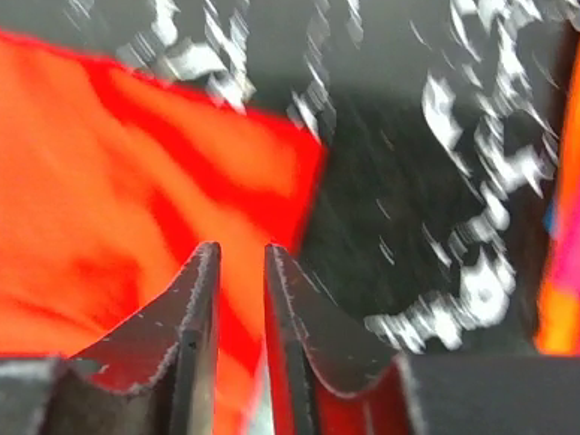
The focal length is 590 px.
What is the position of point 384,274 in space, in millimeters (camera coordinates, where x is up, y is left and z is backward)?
(-24, -40, -254)

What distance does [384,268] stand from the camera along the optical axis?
0.832 feet

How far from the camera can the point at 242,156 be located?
255mm

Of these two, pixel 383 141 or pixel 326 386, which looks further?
pixel 383 141

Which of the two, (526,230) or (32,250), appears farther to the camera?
(32,250)

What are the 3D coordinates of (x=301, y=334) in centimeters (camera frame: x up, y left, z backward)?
(-1.8, -0.2, -9.5)

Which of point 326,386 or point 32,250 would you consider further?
point 32,250

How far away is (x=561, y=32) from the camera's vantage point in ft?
0.786

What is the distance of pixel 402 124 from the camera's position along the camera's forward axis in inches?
9.81

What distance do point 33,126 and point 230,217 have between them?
0.341 ft

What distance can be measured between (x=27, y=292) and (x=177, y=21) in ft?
0.474

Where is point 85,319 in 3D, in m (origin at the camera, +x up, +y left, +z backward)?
(-0.047, 0.095, -0.268)

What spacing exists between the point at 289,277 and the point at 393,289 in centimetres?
13.9

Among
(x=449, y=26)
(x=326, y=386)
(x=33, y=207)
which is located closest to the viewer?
(x=326, y=386)

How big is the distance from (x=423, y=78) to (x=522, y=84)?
0.129ft

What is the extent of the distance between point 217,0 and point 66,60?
0.076m

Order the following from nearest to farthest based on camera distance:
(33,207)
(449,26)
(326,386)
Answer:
(326,386)
(449,26)
(33,207)

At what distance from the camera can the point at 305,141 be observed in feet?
0.832

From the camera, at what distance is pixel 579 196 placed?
0.704 feet

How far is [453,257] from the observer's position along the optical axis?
0.821 feet

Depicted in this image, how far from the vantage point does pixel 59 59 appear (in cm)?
26.2

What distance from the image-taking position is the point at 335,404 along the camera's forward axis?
65 mm

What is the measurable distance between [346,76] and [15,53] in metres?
0.156
